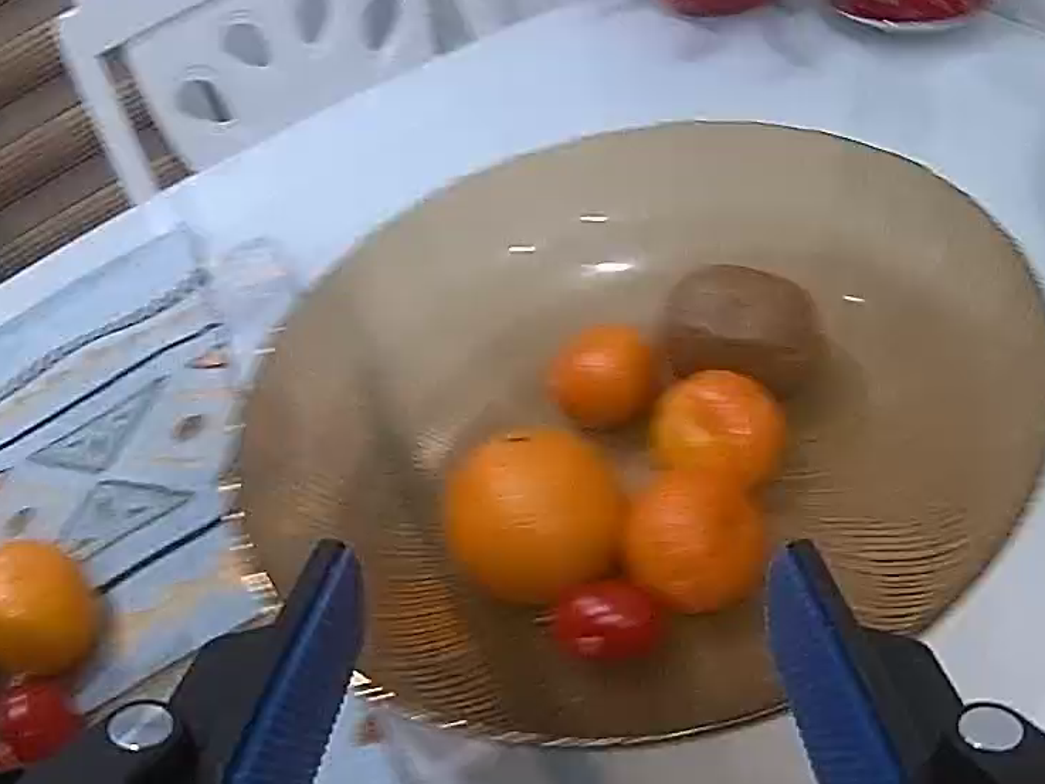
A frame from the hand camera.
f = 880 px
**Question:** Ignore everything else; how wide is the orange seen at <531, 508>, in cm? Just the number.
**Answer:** 5.6

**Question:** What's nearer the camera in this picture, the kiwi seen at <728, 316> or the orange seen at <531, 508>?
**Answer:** orange

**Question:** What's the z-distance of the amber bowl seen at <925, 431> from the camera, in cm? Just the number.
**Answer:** 27.8

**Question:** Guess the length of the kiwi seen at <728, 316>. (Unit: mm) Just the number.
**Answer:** 60

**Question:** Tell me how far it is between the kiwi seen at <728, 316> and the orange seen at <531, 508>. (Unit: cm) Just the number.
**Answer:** 10.2

